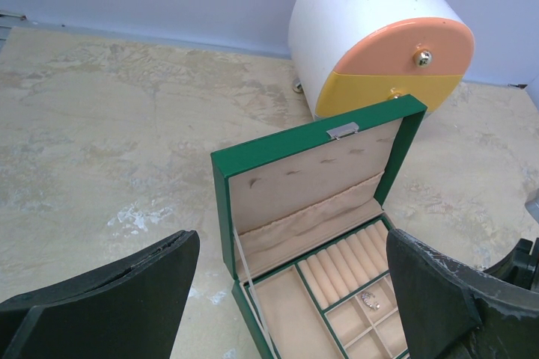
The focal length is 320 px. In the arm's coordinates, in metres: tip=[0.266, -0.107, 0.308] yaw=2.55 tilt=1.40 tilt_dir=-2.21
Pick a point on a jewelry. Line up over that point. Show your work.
Jewelry: pixel (365, 295)
Going straight down, the gripper lands at: (237, 329)
Offset right in the image ≈ 0.149 m
Offset up in the image ≈ 0.038 m
Image right, in the arm's axes = (cos(yaw), sin(yaw)) = (cos(2.55), sin(2.55)) = (-0.830, 0.558)
Image up, in the arm's axes = (-sin(yaw), cos(yaw)) = (-0.558, -0.830)
Move = offset right × image right + offset up × image up = 0.149 × (-0.830, 0.558) + 0.038 × (-0.558, -0.830) = (-0.145, 0.052) m
Target = tip + move = (0.266, -0.107) + (-0.145, 0.052) = (0.121, -0.055) m
Length of the move = √((-0.145)² + 0.052²) = 0.154 m
Lined up before the move (within 0.02 m)? 0.154 ≥ 0.02, so no
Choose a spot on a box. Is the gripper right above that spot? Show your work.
Box: pixel (304, 179)
Going straight down, the gripper lands at: (237, 329)
Offset right in the image ≈ 0.040 m
Offset up in the image ≈ 0.122 m
Image right, in the arm's axes = (cos(yaw), sin(yaw)) = (cos(2.55), sin(2.55)) = (-0.830, 0.558)
Image up, in the arm's axes = (-sin(yaw), cos(yaw)) = (-0.558, -0.830)
Move = offset right × image right + offset up × image up = 0.040 × (-0.830, 0.558) + 0.122 × (-0.558, -0.830) = (-0.101, -0.079) m
Target = tip + move = (0.266, -0.107) + (-0.101, -0.079) = (0.165, -0.186) m
Length of the move = √((-0.101)² + (-0.079)²) = 0.128 m
Lined up (within 0.02 m)? 0.128 ≥ 0.02, so no
